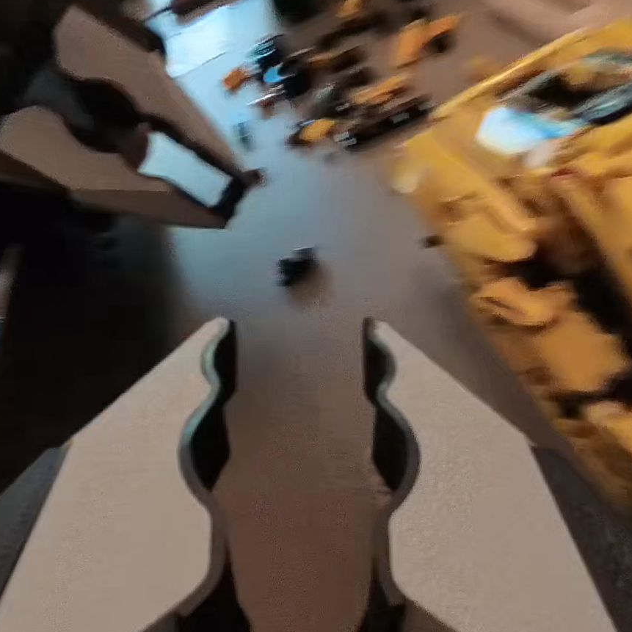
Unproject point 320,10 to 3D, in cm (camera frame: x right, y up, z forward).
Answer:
(0.3, 24.9, 53.3)

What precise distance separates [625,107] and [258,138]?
279mm

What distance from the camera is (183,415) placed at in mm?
99

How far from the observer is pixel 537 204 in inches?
7.43

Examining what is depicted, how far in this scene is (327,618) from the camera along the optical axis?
0.18 meters

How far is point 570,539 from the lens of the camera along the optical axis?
0.248 feet

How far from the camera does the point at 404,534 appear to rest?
0.250 ft

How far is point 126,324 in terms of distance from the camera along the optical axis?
303 mm

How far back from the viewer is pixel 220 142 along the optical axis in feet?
0.83

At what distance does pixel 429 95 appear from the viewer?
369 millimetres

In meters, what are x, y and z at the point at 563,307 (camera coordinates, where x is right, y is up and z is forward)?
(0.071, 0.001, 0.174)

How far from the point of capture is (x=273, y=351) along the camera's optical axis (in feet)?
0.90

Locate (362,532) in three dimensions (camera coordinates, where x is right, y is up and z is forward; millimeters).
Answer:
(16, -75, 193)
